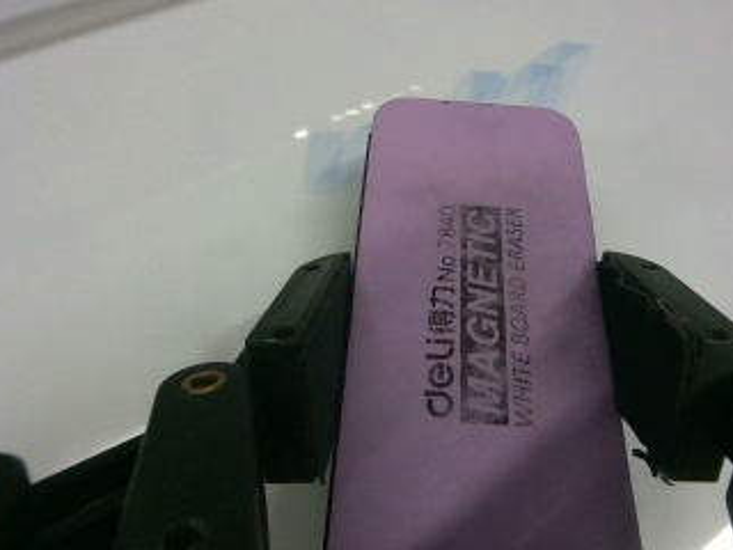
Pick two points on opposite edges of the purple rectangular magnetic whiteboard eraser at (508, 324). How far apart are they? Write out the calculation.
Actual size ≈ 4.4 cm
Edges: (353, 324), (601, 324)
Apparent size = 601 - 353 = 248 px
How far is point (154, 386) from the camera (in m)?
0.116
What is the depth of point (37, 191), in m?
0.138
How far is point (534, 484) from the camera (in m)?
0.075
